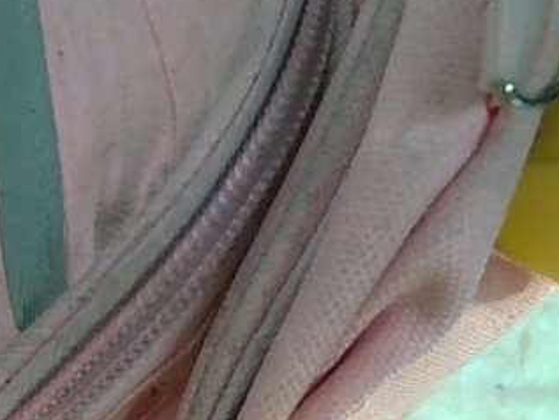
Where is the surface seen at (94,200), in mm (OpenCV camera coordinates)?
(-24, -1, 89)

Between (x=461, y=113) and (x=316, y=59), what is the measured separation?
0.064ft

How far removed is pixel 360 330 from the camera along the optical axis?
7.3cm

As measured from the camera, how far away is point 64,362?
7.8 centimetres

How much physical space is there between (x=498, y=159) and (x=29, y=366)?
5.7 cm

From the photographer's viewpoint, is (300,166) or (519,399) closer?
(300,166)

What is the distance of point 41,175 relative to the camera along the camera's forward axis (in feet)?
0.312

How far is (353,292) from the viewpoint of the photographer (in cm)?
7.1

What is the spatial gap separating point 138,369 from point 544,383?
0.320 metres

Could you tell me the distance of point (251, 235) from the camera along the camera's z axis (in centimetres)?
8.1

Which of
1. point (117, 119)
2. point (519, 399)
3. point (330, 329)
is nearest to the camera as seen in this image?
point (330, 329)

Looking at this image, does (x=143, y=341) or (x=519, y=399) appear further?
(x=519, y=399)

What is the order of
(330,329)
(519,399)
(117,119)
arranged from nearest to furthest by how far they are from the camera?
(330,329) < (117,119) < (519,399)

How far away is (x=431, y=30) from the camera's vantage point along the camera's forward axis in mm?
75

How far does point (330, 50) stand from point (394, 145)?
0.017 metres

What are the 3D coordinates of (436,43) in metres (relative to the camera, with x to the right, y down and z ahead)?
(0.016, -0.017, 0.074)

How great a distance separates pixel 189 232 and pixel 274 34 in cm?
2.5

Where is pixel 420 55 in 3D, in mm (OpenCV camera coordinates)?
(14, -16, 75)

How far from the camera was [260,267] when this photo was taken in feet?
0.253

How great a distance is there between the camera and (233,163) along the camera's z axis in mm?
79

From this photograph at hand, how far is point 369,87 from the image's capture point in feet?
0.258

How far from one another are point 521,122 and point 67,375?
0.057 m

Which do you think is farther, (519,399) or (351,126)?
(519,399)
